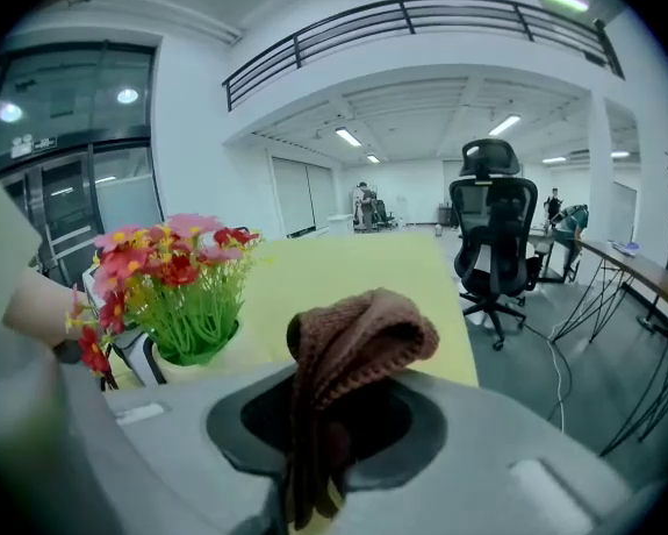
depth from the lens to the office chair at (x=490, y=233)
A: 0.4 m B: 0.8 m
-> B: 0.8 m
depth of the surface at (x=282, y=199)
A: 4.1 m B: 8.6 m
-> A: 4.1 m
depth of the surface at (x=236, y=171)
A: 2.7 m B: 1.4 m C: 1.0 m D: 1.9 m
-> A: 2.7 m
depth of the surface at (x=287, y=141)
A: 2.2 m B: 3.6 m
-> B: 3.6 m
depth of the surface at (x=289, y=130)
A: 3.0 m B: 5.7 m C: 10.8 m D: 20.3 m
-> A: 3.0 m
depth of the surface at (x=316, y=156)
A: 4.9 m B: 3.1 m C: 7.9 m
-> A: 4.9 m
